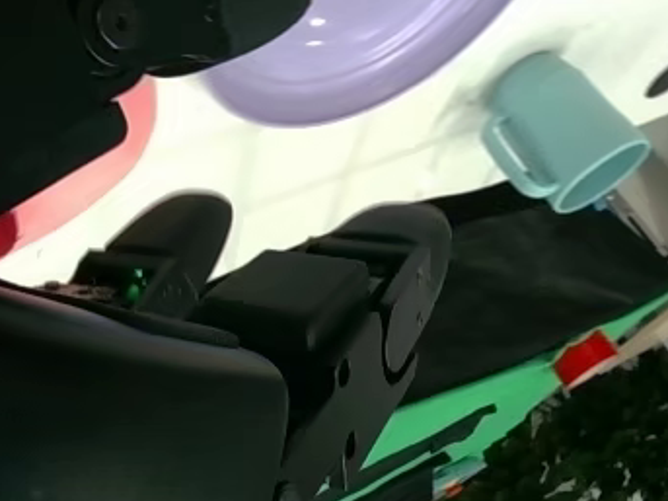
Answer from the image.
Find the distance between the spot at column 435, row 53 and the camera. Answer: approx. 434 mm
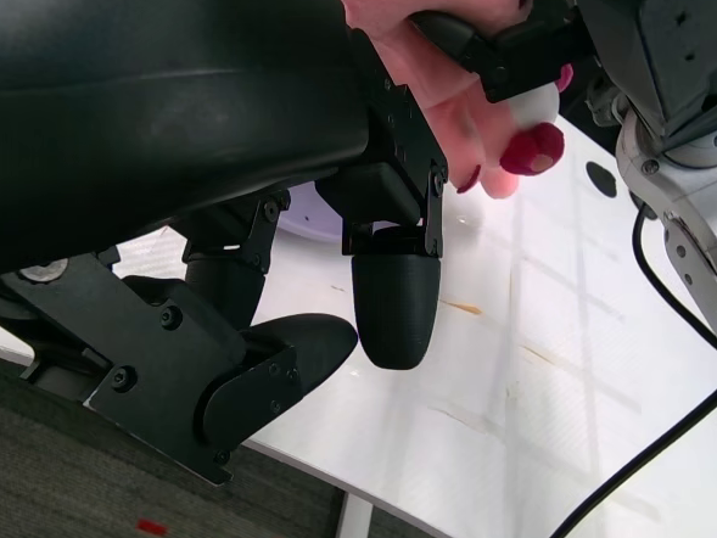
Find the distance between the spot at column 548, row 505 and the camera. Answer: approx. 329 mm
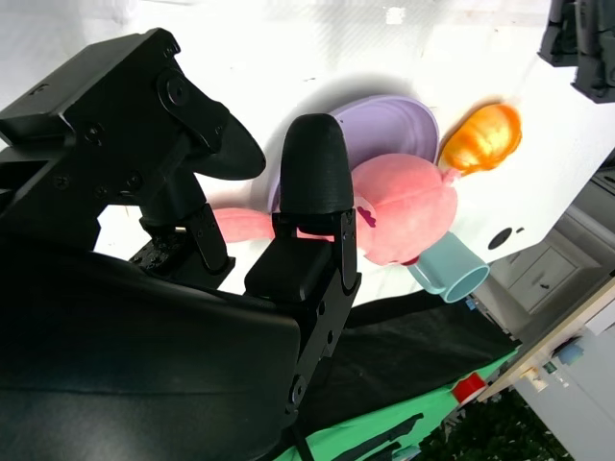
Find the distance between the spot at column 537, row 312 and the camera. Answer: approx. 1998 mm
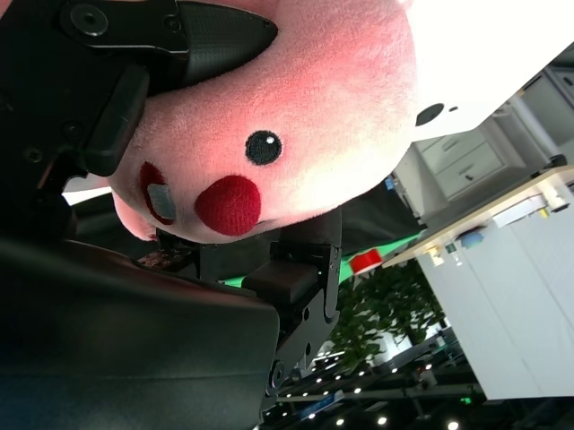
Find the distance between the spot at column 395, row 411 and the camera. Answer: approx. 4345 mm
